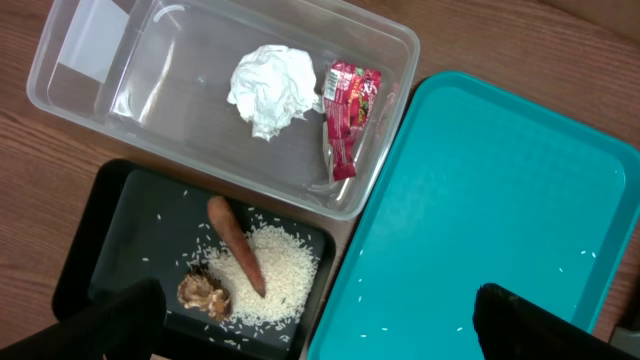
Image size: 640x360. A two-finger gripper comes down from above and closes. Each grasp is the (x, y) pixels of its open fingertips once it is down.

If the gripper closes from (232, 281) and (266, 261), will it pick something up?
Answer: Yes

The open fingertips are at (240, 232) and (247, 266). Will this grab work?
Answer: No

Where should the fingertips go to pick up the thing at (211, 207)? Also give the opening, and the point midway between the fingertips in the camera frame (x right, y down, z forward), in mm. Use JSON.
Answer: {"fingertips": [[229, 258], [259, 240]], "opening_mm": 41, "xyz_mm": [-91, 80, 380]}

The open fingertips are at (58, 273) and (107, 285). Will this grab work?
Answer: No

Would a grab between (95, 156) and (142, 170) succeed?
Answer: No

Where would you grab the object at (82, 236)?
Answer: [[75, 220], [110, 265]]

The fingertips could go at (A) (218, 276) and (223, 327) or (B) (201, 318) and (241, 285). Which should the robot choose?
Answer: B

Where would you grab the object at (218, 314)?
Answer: [[199, 312], [221, 270]]

